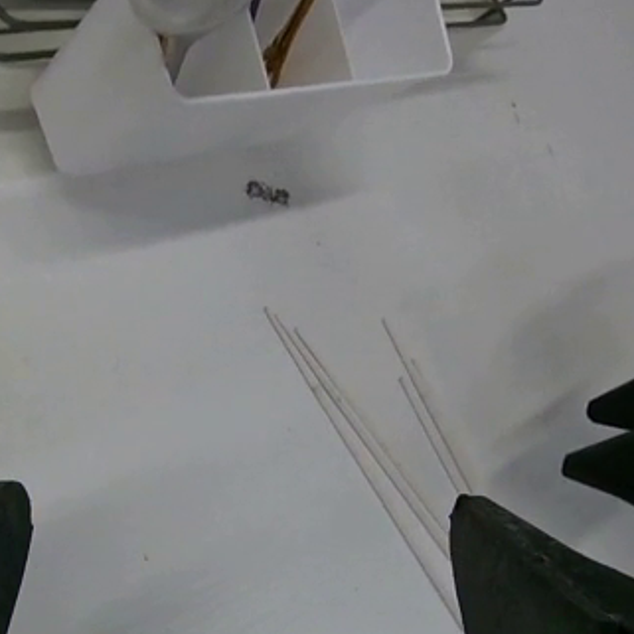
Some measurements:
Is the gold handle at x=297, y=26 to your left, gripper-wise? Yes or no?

no

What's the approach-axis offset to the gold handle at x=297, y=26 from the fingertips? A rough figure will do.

23 cm

